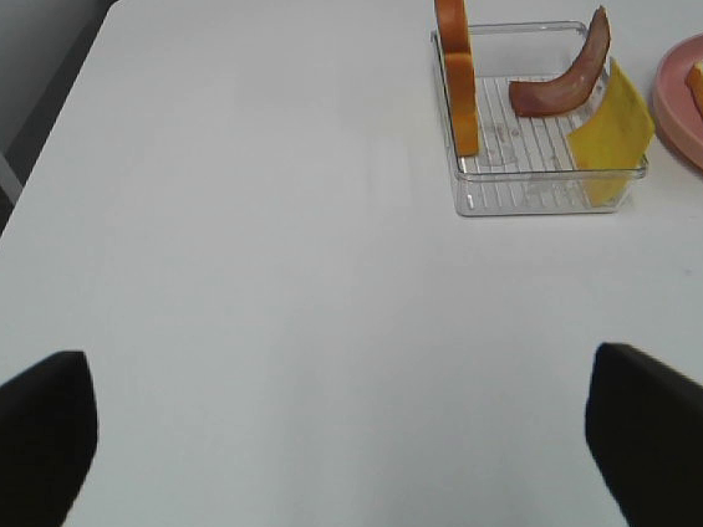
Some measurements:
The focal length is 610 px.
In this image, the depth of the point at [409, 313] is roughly 41.7cm.
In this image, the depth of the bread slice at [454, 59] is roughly 43.6cm.
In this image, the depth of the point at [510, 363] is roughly 39.3cm.
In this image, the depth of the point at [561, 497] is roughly 34.4cm.
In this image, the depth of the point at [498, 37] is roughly 58.8cm.
